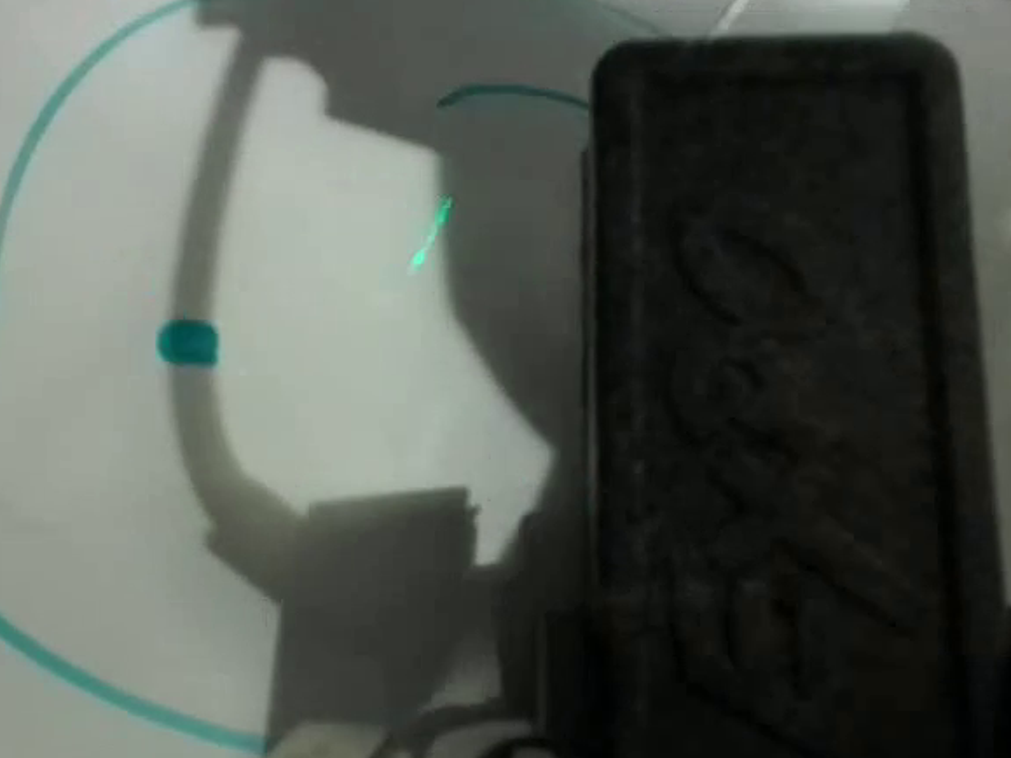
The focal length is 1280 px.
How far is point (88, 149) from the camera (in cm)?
21.8
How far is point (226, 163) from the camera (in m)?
0.222
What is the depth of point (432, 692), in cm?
19.4
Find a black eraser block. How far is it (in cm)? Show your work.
Position in the image: (795, 551)
Opposite edges: (590, 518), (990, 484)
Span in pixels = sqrt((990 - 590)^2 + (518 - 484)^2) = 401 px
Physical span: about 4.7 cm
Distance = focal length * physical span / span in pixels = 1280 * 4.7 / 401 = 15.0 cm
